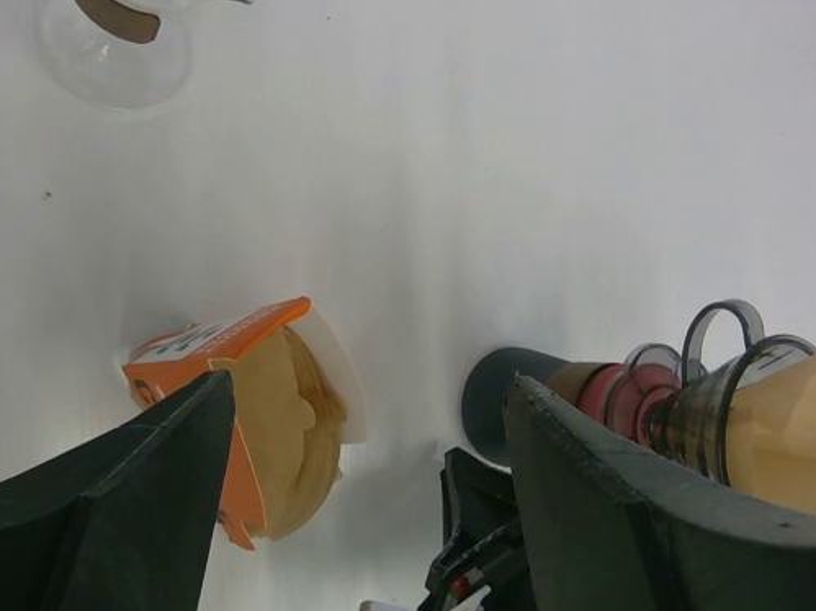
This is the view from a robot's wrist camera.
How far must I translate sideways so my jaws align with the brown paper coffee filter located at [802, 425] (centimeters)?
About 19.3 centimeters to the right.
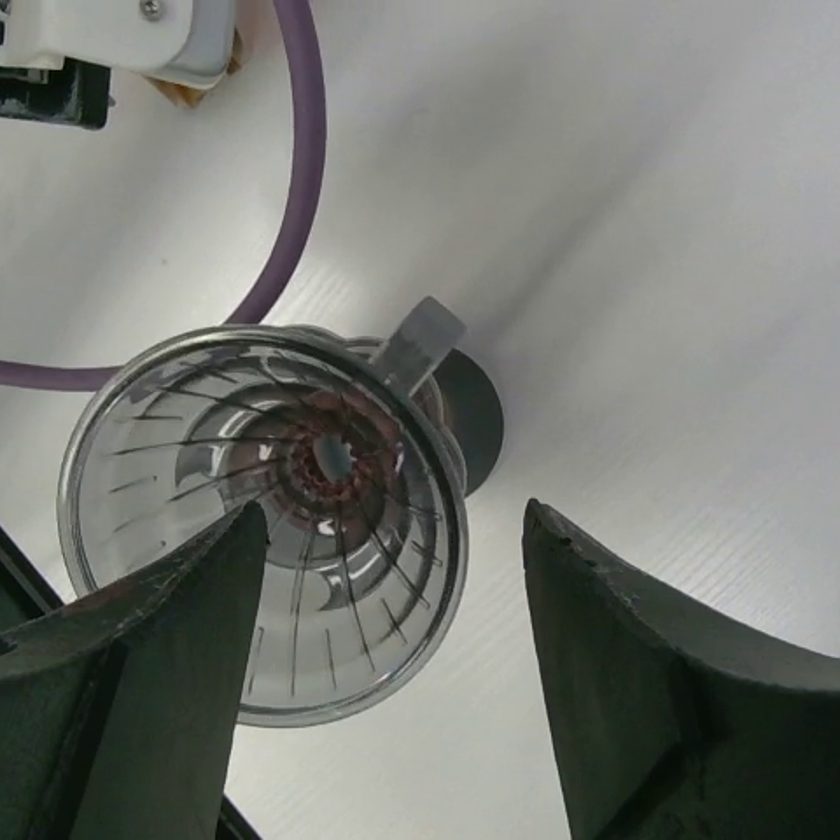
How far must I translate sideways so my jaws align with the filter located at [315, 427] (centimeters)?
About 2.7 centimeters to the left.
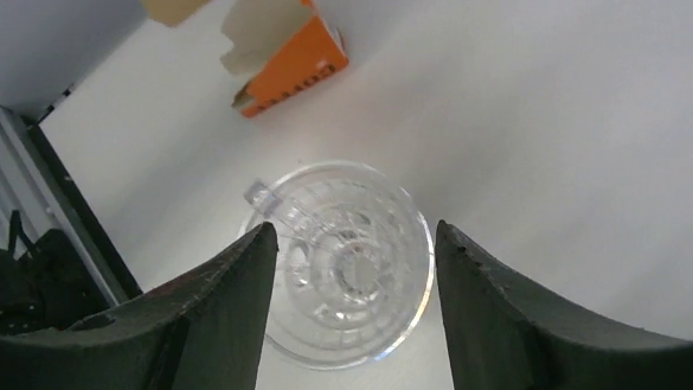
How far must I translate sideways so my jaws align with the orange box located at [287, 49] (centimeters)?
About 6.5 centimeters to the left.
